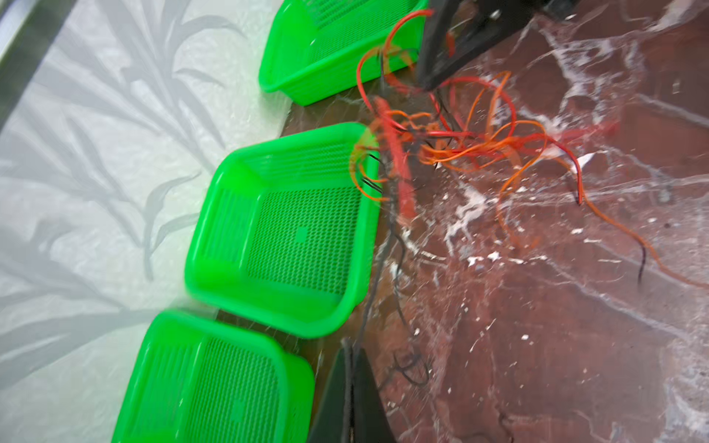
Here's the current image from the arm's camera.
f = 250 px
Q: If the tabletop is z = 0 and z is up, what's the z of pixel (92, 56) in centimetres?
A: 30.4 cm
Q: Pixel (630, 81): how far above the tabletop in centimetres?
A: 0.0 cm
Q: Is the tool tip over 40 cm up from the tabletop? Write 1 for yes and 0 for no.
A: 0
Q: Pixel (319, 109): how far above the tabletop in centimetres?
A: 0.0 cm
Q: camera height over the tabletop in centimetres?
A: 33.3 cm
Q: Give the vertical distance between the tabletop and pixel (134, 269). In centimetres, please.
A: 15.2 cm
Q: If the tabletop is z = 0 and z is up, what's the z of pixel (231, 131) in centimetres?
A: 8.6 cm
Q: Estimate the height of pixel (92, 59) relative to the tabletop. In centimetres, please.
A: 30.2 cm
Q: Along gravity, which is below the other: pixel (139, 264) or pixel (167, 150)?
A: Pixel (139, 264)
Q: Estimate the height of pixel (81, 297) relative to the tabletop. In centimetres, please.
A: 20.2 cm
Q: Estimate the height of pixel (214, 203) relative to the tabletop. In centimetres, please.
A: 8.8 cm
